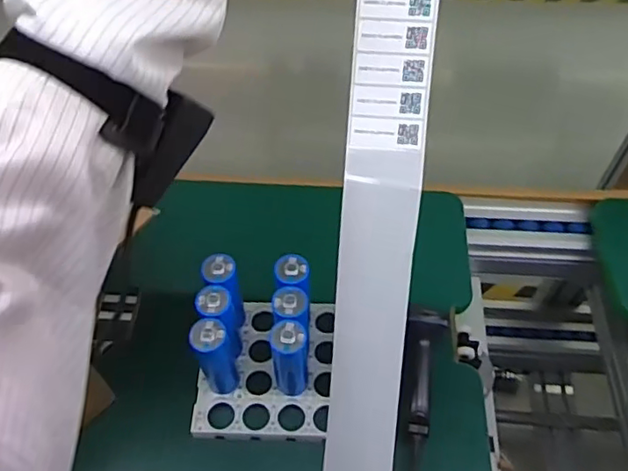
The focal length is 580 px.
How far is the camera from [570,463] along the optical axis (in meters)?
1.156

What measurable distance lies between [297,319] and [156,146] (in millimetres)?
340

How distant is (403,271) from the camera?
0.422 meters

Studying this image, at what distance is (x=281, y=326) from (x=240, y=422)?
0.156 meters

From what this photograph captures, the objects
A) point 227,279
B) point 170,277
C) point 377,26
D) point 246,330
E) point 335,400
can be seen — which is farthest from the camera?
point 170,277

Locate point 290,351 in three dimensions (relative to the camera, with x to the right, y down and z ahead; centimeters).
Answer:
(-2.5, 12.3, 60.8)

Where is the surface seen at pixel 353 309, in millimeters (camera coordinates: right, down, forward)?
(29, 55, 426)

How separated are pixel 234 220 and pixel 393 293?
0.510 meters

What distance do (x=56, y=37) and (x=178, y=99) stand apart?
8.7cm

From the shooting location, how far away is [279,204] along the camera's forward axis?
0.903 m

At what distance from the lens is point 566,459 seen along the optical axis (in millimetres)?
1159

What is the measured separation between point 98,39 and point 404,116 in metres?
0.225

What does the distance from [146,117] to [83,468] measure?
63.6cm

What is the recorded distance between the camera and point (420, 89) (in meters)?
0.408

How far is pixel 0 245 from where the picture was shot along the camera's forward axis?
240 mm

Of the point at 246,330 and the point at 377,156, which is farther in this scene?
the point at 246,330

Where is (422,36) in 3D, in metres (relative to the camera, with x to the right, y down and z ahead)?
(0.074, -0.137, 0.398)

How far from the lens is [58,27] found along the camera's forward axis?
24.9cm

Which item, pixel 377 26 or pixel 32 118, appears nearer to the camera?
pixel 32 118

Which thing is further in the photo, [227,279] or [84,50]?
[227,279]

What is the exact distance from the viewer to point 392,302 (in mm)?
424

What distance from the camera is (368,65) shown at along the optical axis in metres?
0.407

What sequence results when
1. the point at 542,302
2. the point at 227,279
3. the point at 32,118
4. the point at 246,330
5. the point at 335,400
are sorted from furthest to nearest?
the point at 542,302
the point at 246,330
the point at 227,279
the point at 335,400
the point at 32,118
